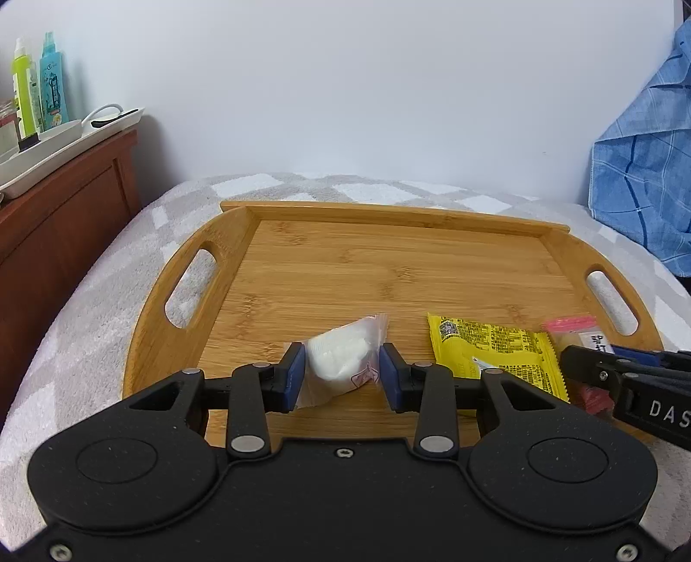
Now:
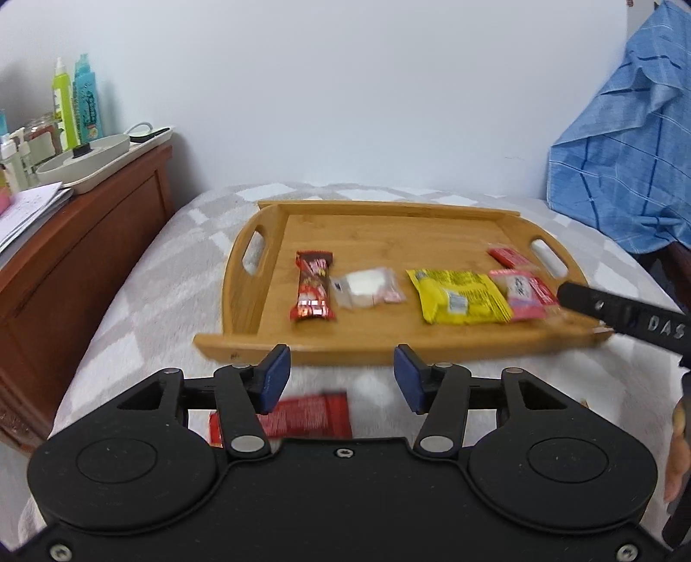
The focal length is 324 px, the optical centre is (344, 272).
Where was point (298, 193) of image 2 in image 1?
[283, 188]
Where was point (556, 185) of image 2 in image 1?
[599, 189]
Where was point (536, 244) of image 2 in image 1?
[594, 277]
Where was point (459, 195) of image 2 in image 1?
[488, 195]
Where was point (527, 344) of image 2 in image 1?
hidden
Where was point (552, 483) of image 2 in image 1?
on the gripper
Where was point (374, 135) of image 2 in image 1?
[385, 117]
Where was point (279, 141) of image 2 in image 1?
[266, 122]
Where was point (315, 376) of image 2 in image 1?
hidden
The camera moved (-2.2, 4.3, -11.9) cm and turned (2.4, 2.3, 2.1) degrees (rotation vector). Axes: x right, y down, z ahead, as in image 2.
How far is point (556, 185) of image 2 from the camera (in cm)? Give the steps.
Match in image 1: (599, 189)
Lens distortion: too large to triangulate
Depth by eye ~ 59.9 cm
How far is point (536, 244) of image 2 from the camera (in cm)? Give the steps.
Match in image 1: (594, 277)
Lens distortion: too large to triangulate
Depth by eye ~ 38.1 cm
